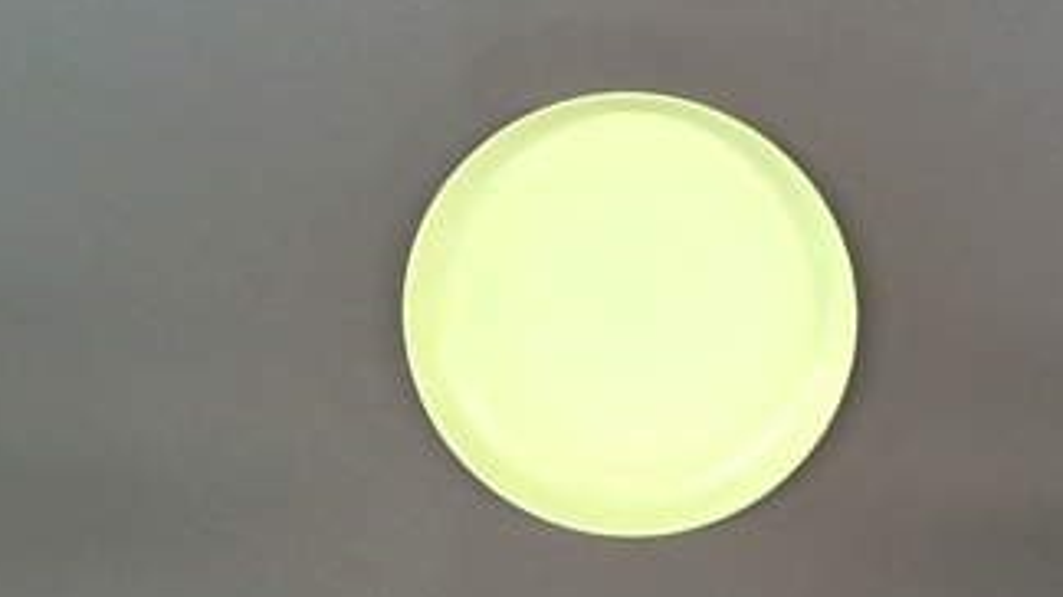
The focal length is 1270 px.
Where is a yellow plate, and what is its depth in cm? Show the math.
Position in the image: (631, 273)
Endpoints: (405, 314), (854, 314)
Apparent size = 854 - 405 = 449 px
Actual size ~ 18.3 cm
Depth = focal length * actual size / apparent size = 1270 * 18.3 / 449 = 51.8 cm
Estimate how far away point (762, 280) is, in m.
0.524
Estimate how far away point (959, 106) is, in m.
0.512
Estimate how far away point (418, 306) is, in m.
0.518
